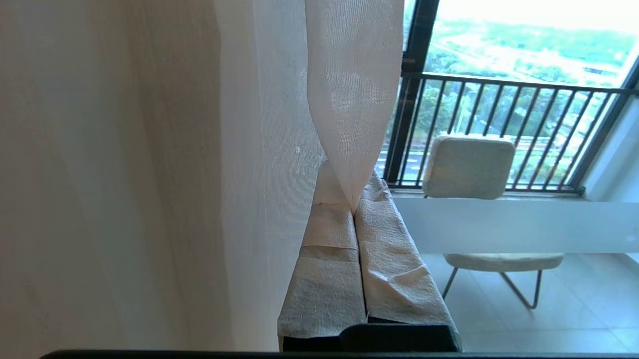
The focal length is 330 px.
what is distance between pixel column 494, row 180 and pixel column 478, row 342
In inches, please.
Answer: about 31.4in
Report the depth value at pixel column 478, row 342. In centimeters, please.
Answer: about 148.9cm
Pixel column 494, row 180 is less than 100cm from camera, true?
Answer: nope
